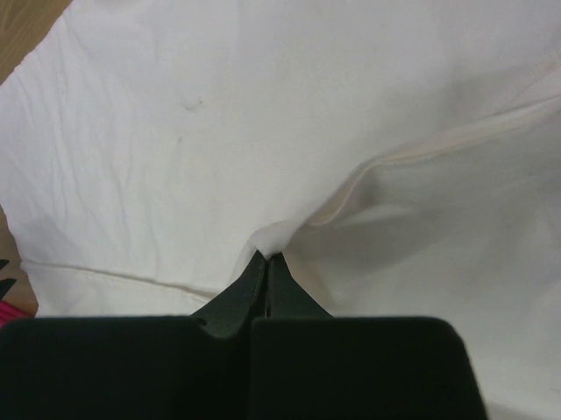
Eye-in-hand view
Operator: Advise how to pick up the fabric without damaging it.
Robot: Pinch a raised fold gently and lift it slowly so it doesn't snag or tear.
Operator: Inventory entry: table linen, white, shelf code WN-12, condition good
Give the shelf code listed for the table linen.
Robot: WN-12
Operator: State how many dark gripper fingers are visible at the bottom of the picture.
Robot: There are two dark gripper fingers.
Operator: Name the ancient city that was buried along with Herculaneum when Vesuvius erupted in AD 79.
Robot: Pompeii
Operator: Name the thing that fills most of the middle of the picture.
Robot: A white cloth
Operator: Are the camera and the spot at pixel column 267, row 62 separated by more than 5 inches?
Robot: yes
